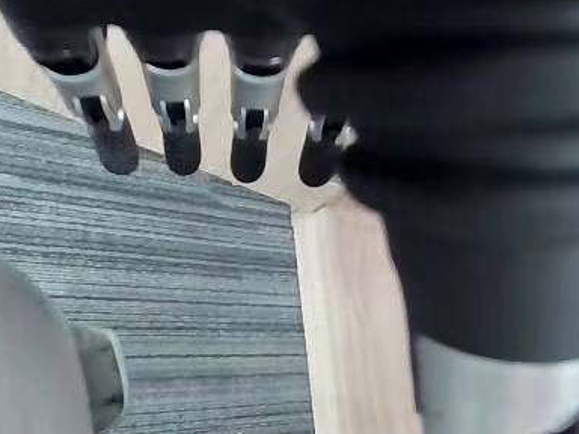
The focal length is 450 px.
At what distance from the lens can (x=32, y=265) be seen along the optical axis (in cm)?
42.4

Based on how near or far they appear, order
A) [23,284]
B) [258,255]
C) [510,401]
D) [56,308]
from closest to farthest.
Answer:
[510,401] < [23,284] < [56,308] < [258,255]

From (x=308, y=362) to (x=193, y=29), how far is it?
0.524 metres

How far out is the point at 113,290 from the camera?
1.497 feet

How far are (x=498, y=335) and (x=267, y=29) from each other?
0.158 feet

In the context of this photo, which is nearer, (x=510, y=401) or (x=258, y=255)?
(x=510, y=401)

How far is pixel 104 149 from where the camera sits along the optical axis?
0.416ft

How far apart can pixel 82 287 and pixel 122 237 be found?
71 millimetres

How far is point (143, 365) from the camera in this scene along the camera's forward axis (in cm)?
44.4

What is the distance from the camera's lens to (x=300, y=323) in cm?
56.4

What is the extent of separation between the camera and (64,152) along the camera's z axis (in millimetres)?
485

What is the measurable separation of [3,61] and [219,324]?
12.81 inches

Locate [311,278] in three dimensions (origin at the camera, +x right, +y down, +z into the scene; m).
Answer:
(0.026, 0.077, 0.569)

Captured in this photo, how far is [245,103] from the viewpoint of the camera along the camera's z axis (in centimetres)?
12.5

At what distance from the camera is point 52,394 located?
6.2 centimetres

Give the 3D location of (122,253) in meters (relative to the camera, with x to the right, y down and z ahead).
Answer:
(-0.180, 0.039, 0.476)

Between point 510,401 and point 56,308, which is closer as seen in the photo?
point 510,401

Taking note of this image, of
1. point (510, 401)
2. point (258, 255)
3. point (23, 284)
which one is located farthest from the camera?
point (258, 255)

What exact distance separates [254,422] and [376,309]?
18.9 centimetres

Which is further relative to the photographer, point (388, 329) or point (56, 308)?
point (388, 329)

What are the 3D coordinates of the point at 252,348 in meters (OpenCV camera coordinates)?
(-0.043, 0.153, 0.516)

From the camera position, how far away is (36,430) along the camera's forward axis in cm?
5.6

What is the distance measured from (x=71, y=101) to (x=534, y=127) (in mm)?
93
